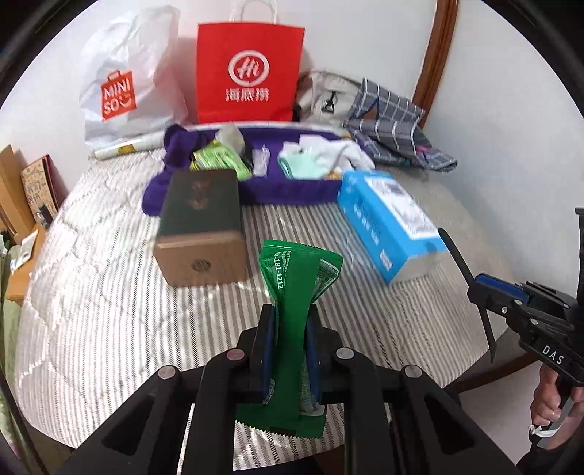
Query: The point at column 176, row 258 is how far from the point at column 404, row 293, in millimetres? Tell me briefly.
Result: Roughly 251 millimeters.
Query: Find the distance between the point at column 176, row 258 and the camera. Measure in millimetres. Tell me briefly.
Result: Close to 173 millimeters.
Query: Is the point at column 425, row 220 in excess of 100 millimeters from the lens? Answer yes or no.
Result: Yes
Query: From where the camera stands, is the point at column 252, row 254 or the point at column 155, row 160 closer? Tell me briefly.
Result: The point at column 252, row 254, it seems.
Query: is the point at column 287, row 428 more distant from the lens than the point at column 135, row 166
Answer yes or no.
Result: No
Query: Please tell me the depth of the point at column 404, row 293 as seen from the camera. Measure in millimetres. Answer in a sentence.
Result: I'd estimate 245 millimeters.
